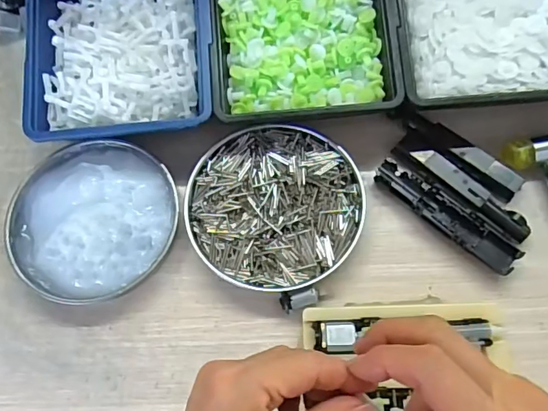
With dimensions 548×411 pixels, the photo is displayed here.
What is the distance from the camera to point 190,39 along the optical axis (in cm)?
39.4

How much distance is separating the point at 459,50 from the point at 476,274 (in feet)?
0.57

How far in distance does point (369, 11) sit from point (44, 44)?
265mm

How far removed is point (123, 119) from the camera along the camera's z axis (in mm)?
367

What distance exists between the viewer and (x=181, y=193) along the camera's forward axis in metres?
0.37

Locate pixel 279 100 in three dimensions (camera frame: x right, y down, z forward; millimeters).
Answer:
(4, -82, 373)

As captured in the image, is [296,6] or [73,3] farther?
[73,3]

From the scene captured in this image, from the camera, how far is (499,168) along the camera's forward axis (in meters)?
0.37

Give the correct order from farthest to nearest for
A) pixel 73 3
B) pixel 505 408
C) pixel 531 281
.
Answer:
pixel 73 3
pixel 531 281
pixel 505 408

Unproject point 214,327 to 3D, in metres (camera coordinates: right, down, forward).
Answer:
(-0.045, 0.092, 0.357)

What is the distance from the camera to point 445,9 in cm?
37.7

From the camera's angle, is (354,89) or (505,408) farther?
(354,89)

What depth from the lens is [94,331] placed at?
36.1cm

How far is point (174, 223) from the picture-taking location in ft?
1.21

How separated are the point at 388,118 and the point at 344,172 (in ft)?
0.23

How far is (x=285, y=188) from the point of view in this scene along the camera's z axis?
1.227ft

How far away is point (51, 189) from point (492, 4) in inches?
14.91

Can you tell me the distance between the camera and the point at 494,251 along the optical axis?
0.36 metres

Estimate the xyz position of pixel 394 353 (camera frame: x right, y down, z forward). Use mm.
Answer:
(57, 70, 227)

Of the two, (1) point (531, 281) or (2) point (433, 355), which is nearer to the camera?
(2) point (433, 355)

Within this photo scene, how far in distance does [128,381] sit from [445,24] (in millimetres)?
364

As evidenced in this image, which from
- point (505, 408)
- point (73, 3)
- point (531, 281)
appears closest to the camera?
point (505, 408)

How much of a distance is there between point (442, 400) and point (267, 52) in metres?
0.28
